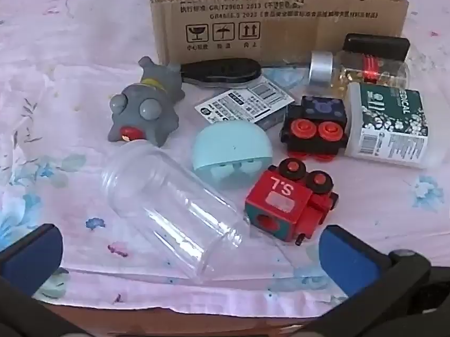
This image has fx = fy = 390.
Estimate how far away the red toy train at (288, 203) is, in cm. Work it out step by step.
Actual size ≈ 5.0 cm
Edges: (268, 232), (311, 171)
Size in the image = √((311 - 268)² + (232 - 171)²) = 75 px
Depth = focal length · actual size / size in the image = 390 · 5.0 / 75 = 26.0 cm
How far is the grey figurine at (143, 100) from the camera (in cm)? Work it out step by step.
Actual size ≈ 4.9 cm
Edges: (112, 97), (174, 103)
Size in the image = √((174 - 112)² + (103 - 97)²) = 62 px
Depth = focal length · actual size / size in the image = 390 · 4.9 / 62 = 30.8 cm
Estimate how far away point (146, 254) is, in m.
0.25
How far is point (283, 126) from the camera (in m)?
0.30
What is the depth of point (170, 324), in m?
0.21
